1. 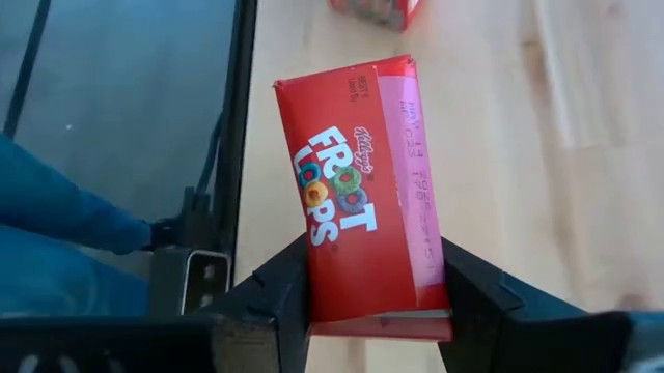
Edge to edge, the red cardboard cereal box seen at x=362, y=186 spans 32 millimetres.
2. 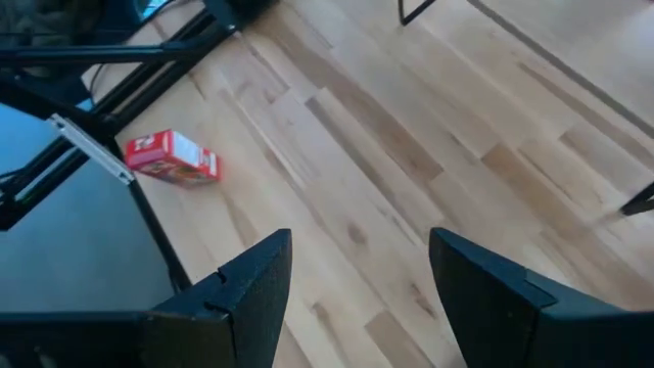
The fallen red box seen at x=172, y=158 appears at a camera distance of 449 millimetres.
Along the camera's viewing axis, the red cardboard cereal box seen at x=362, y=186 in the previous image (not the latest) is 82 millimetres out.
